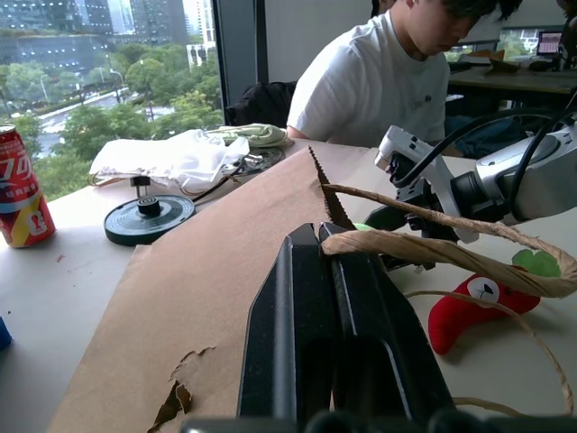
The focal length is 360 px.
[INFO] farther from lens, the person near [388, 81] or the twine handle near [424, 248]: The person.
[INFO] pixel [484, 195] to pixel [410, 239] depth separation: 21.8 cm.
